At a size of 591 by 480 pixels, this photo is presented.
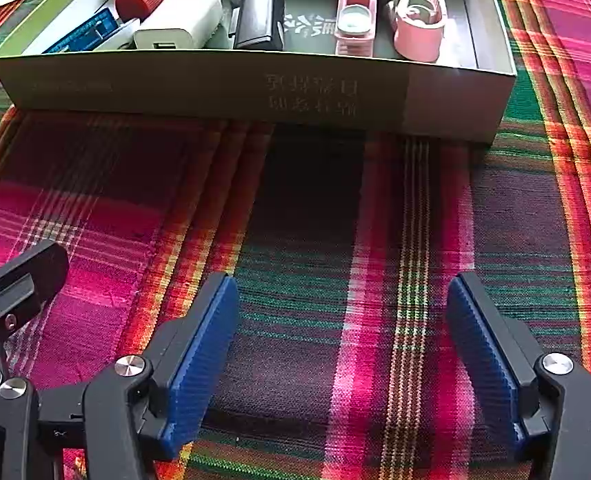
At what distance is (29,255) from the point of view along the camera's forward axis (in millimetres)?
116

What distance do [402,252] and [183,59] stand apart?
0.339 feet

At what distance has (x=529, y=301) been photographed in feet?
0.389

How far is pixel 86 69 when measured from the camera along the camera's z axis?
0.506ft

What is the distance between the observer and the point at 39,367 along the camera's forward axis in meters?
0.122

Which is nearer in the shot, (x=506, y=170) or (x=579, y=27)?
(x=506, y=170)

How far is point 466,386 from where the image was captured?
10.9 centimetres

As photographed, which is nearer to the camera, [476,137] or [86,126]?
[476,137]

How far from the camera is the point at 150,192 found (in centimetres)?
15.4

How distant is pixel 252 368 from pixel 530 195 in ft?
0.369

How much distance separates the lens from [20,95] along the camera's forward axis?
0.587 ft

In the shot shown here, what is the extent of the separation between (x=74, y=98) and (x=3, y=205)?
6.0cm

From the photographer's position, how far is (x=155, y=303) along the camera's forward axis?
13.2cm

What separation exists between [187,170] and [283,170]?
0.037 m

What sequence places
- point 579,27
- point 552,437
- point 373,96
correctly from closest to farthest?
point 552,437
point 373,96
point 579,27

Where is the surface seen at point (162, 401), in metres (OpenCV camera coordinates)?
(-0.026, 0.031, 0.074)

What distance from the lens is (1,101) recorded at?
0.198m

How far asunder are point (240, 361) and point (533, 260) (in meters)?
0.098

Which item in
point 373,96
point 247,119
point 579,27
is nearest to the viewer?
point 373,96

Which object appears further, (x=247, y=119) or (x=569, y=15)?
(x=569, y=15)

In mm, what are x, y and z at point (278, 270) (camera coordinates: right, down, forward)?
(-5, 10, 134)

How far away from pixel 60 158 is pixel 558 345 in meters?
0.207

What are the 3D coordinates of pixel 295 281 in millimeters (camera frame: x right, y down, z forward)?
(0, 13, 132)
